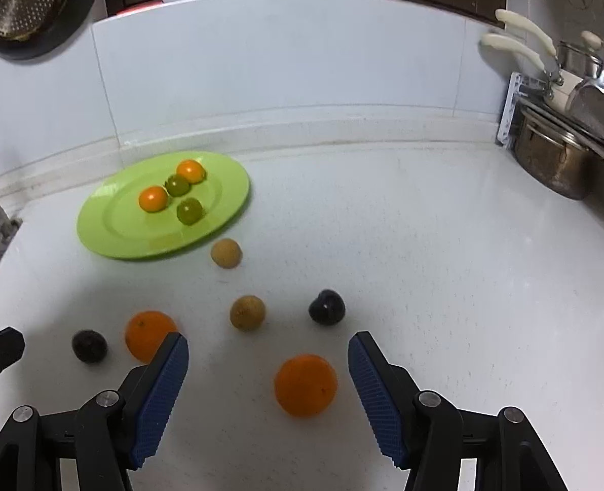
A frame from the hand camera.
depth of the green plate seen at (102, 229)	304 millimeters.
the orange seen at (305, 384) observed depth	169 millimeters.
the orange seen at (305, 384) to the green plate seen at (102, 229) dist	286 millimeters.
